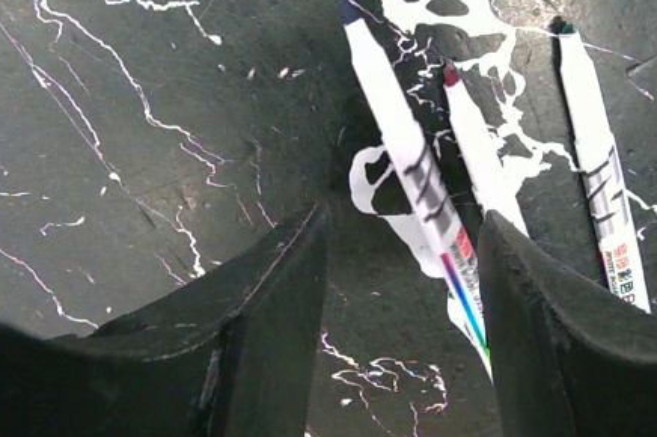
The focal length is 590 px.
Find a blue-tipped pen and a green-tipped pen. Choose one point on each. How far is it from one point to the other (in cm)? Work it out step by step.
Blue-tipped pen: pixel (389, 107), depth ≈ 15.0 cm
Green-tipped pen: pixel (588, 152), depth ≈ 15.1 cm
Gap across the image ≈ 5.2 cm
Depth gap = 15.1 − 15.0 = 0.1 cm
Straight-line distance = √(gap across the image² + depth gap²) = √(5.2² + 0.1²) = 5.2 cm
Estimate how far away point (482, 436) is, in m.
0.200
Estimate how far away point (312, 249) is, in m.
0.124
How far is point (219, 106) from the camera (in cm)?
14.8
